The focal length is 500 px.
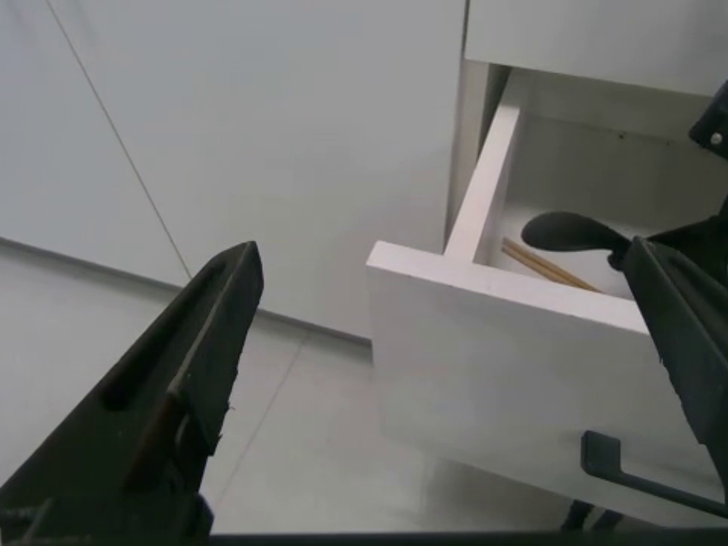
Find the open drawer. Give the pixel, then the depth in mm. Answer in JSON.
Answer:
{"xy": [501, 349], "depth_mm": 248}

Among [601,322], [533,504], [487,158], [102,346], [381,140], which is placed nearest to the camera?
[601,322]

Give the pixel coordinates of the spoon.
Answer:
(571, 232)

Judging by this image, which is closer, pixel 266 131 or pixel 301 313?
pixel 266 131

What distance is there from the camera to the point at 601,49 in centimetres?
33.7

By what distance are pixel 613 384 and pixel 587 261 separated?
0.26m

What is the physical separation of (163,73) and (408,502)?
2.184ft

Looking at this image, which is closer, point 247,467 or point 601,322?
point 601,322

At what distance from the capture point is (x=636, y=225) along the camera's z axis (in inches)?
19.40

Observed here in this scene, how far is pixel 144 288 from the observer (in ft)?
3.34

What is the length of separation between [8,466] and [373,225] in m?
0.75

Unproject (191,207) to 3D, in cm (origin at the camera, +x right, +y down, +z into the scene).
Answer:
(-21.8, -8.4, 65.1)

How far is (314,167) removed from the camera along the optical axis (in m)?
0.52

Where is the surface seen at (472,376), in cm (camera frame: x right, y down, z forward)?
(6.2, 6.0, 27.7)

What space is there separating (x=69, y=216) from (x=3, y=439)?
40.6 centimetres

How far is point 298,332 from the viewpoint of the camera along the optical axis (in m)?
0.95

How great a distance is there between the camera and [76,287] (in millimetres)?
1035

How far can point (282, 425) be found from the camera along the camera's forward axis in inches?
33.31

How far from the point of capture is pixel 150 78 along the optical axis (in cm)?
50.9
